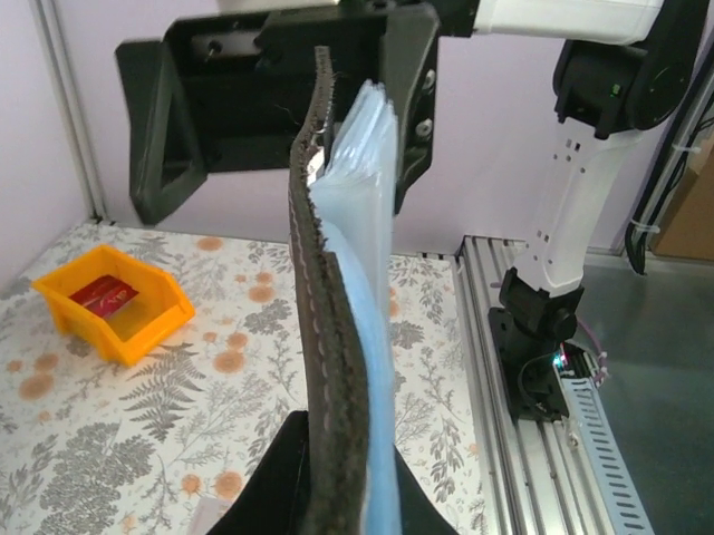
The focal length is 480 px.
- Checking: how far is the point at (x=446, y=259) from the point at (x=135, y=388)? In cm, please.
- 57.0 centimetres.
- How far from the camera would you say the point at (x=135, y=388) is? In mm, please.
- 587 millimetres.
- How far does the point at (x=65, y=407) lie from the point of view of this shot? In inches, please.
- 21.8 inches.
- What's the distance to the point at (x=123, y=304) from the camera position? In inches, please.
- 26.4 inches.
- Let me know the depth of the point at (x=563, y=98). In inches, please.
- 18.2 inches.
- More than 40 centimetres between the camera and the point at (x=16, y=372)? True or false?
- True.
